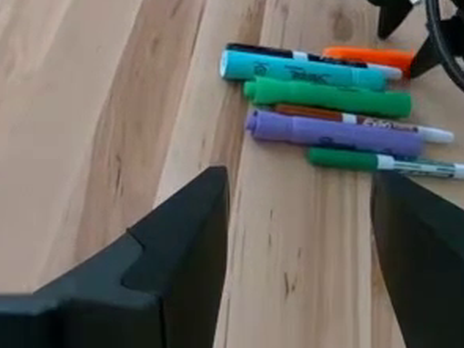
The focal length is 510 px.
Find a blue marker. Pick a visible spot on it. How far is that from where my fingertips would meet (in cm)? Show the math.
Where the fingertips would meet: at (309, 196), depth ≈ 11.0 cm
Blue marker: at (247, 65), depth ≈ 34.0 cm
Forward = object depth − fingertip depth = 34.0 − 11.0 = 23.0 cm
Right of the fingertips ≈ -2.0 cm
Down from the fingertips ≈ -4.7 cm
Total distance = √(forward² + right² + down²) = √(23.0² + (-2.0)² + (-4.7)²) = 23.6 cm
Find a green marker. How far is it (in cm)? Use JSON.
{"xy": [268, 92], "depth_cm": 33.5}
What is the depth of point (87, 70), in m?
0.319
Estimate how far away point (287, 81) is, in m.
0.346
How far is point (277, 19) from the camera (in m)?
0.395
